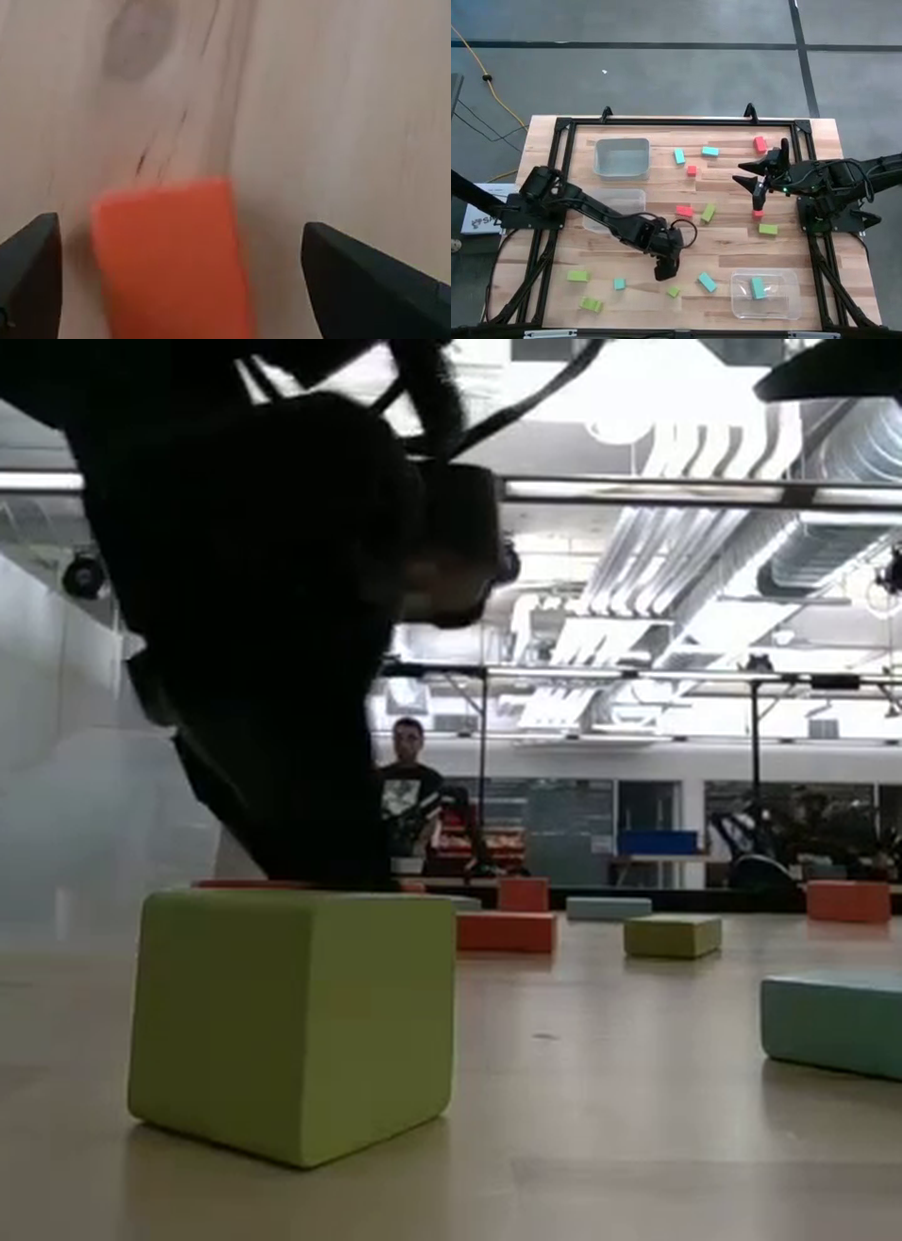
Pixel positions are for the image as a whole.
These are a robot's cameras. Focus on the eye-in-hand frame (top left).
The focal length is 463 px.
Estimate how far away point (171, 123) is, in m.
0.120
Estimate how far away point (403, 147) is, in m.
0.127
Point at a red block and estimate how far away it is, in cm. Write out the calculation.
Position in the image: (177, 296)
Endpoints: (106, 318), (248, 294)
Apparent size = √((248 - 106)² + (318 - 294)²) = 144 px
Real size ≈ 3.0 cm
Distance = focal length · real size / apparent size = 463 · 3.0 / 144 = 9.6 cm
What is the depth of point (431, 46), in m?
0.130
